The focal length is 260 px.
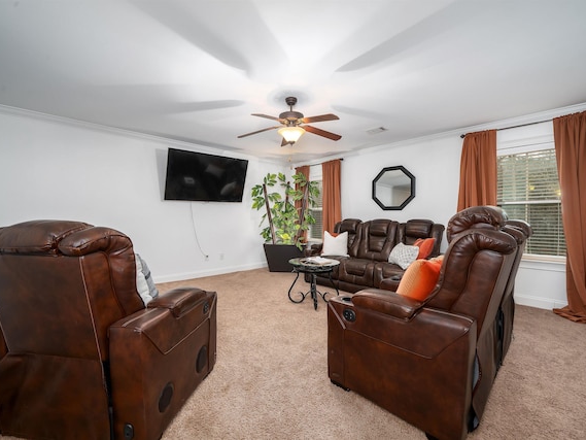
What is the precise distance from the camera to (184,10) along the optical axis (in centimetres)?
163

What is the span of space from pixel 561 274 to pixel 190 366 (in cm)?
413

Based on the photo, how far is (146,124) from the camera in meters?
3.68

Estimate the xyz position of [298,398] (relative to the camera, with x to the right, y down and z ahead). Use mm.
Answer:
(31, 1106, 1626)

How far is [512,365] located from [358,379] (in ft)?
4.43

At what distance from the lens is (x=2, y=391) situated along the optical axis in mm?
1200

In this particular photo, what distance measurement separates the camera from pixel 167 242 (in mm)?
4451

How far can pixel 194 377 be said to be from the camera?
162 cm

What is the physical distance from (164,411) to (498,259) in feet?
5.73

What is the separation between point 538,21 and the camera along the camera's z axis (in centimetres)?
174

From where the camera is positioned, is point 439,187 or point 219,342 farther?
point 439,187

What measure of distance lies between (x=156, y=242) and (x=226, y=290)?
1469 mm

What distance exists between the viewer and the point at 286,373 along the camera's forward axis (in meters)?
1.88

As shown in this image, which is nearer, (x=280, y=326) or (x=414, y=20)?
(x=414, y=20)

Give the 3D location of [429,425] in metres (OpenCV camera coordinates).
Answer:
(0.67, 1.00, 1.28)

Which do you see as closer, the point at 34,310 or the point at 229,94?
the point at 34,310

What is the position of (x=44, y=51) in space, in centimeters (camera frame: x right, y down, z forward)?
(-191, -130, 201)

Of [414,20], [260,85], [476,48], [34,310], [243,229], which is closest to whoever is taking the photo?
[34,310]

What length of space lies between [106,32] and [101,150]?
2498 mm

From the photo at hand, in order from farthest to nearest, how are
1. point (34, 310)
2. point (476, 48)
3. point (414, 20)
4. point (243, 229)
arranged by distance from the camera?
point (243, 229)
point (476, 48)
point (414, 20)
point (34, 310)

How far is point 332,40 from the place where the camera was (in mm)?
1899

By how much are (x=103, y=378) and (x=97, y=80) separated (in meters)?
2.60

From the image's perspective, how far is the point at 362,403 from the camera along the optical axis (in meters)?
1.57
